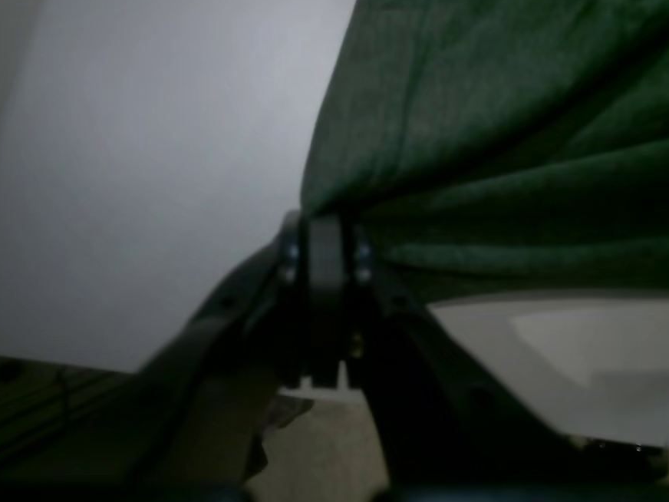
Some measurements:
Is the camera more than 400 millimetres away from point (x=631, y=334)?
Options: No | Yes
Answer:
No
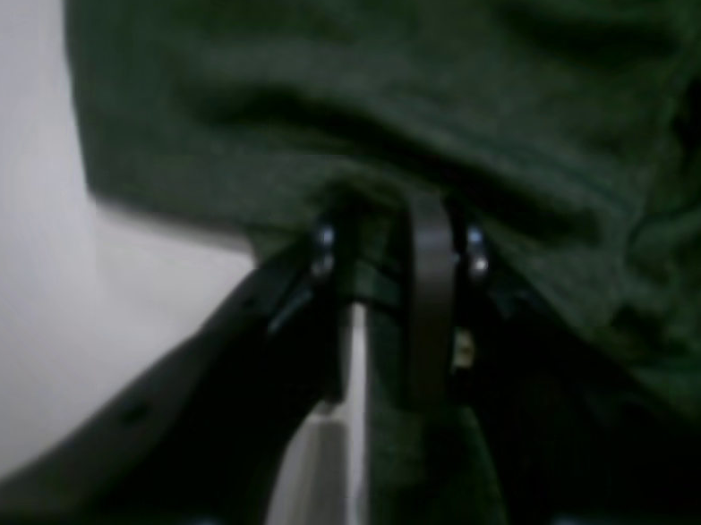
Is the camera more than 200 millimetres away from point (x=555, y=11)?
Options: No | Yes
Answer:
No
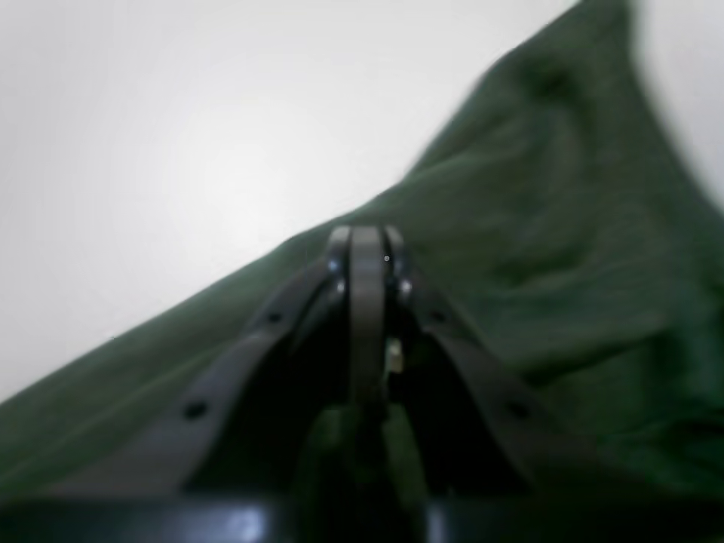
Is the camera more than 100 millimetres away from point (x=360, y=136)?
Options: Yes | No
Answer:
Yes
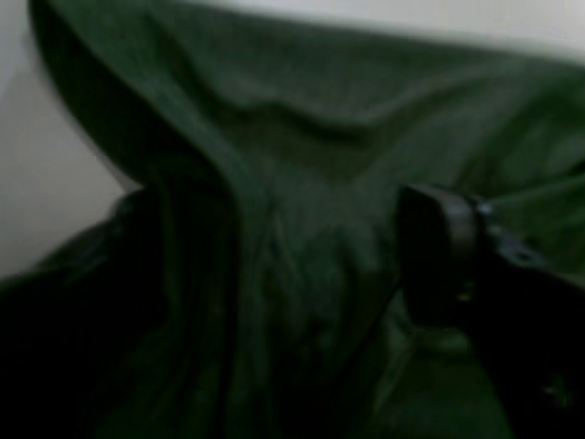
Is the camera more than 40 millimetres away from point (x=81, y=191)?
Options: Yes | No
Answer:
Yes
